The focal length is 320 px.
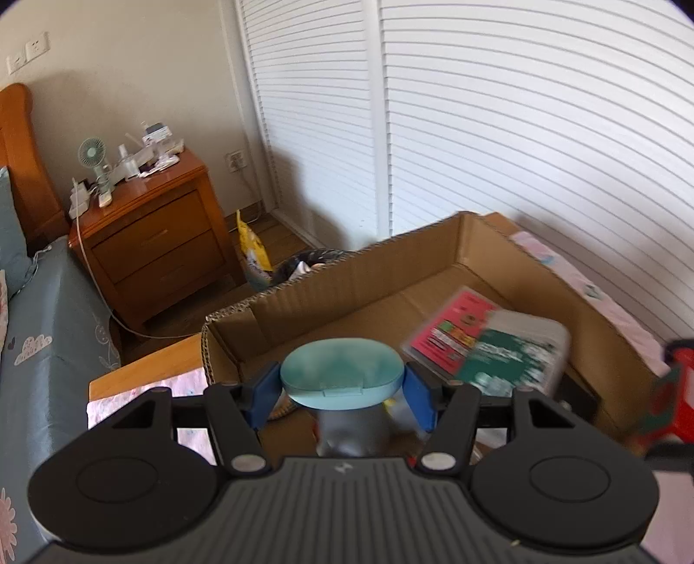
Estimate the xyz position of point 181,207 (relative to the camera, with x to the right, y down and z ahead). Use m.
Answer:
(-0.483, -0.249, 0.855)

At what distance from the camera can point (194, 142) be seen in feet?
3.637

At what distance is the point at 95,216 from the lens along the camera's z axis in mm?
725

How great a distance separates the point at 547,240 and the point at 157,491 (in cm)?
55.4

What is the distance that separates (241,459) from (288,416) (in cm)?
17.7

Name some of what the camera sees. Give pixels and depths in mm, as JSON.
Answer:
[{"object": "green label", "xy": [516, 352], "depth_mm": 179}, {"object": "open cardboard box", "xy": [460, 247], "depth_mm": 308}, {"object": "pale teal oval case", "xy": [341, 380], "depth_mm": 131}]

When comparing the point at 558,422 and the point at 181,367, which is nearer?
the point at 558,422

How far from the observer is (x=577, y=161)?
0.333 meters

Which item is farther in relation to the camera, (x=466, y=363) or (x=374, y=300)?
(x=374, y=300)

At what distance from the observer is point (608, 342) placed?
171mm

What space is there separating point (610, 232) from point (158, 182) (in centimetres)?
104.9

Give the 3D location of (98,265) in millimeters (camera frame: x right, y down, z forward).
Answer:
(-728, -76, 755)

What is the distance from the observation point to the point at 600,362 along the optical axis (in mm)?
181

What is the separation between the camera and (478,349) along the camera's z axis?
0.196m

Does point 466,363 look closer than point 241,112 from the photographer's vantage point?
Yes

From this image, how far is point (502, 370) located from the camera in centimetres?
17.4

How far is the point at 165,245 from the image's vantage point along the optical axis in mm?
885

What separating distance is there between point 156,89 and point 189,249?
65.2 cm
